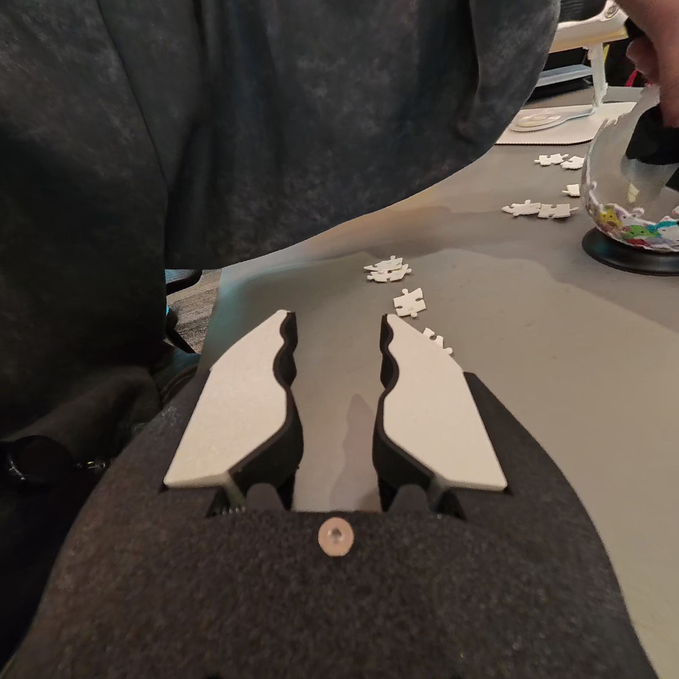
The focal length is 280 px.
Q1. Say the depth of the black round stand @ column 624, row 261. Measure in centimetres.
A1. Approximately 22.5 cm.

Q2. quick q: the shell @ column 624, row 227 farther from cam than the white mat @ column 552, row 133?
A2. no

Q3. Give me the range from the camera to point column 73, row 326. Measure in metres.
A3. Roughly 0.199 m from the viewpoint.

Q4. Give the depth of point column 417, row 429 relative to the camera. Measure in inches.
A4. It's 2.9 in away.

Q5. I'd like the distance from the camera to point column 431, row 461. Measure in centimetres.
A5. It's 6.6 cm away.

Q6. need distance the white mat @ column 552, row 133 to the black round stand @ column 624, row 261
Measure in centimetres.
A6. 36.0 cm or so.

